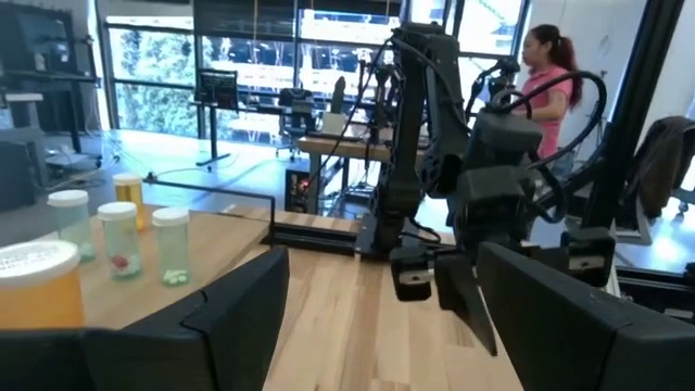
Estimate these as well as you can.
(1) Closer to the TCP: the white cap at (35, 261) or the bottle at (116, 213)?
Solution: The white cap
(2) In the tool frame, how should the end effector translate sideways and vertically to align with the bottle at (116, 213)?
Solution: Left by 196 mm, then down by 50 mm
